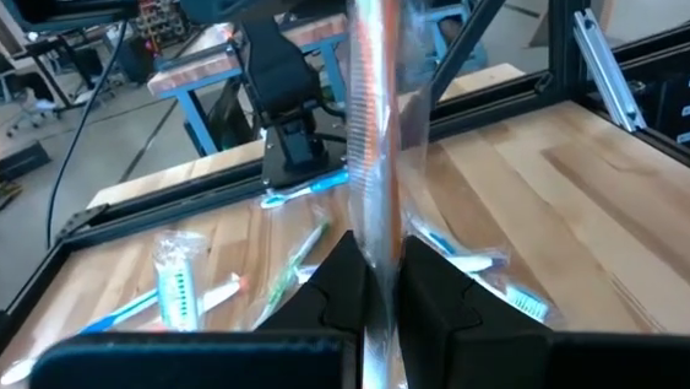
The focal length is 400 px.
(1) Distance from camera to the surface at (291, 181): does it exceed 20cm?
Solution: Yes.
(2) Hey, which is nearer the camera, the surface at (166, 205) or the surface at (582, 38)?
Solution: surface at (582, 38)
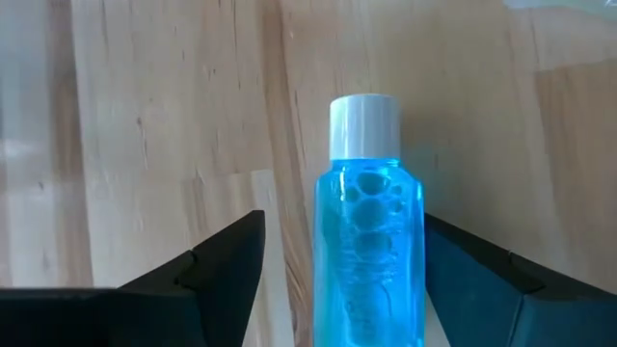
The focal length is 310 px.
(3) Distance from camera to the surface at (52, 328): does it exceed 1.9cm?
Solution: Yes.
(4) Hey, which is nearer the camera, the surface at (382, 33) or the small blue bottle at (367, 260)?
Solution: small blue bottle at (367, 260)
